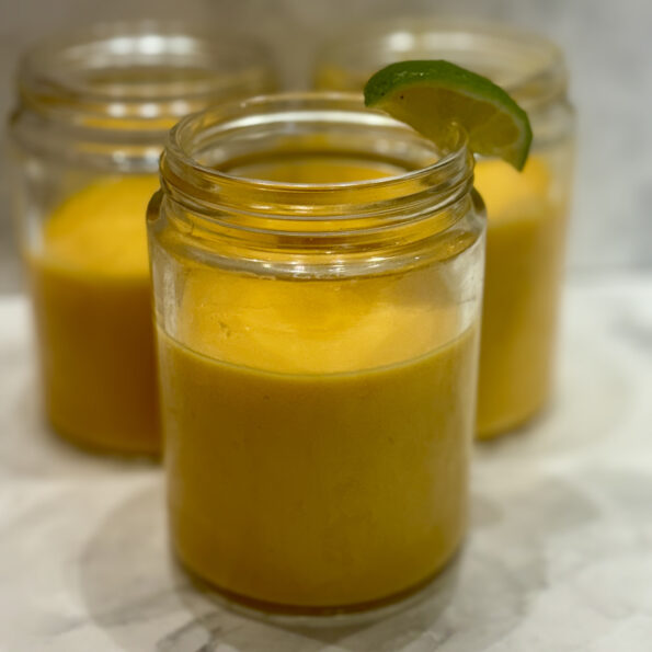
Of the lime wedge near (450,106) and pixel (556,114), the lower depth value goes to the lime wedge near (450,106).
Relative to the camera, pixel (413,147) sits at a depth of 37.5cm.
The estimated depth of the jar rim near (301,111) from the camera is 37.7cm.
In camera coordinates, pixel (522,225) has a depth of 39.9cm.
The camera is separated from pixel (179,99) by 39.9cm.
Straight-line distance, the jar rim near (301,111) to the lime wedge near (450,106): 4.6cm.
